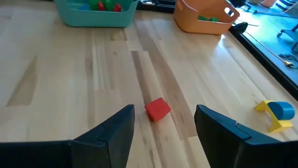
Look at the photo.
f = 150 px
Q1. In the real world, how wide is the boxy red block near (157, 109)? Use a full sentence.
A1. A grasp on the boxy red block near (157, 109) requires a jaw opening of about 3.9 cm.

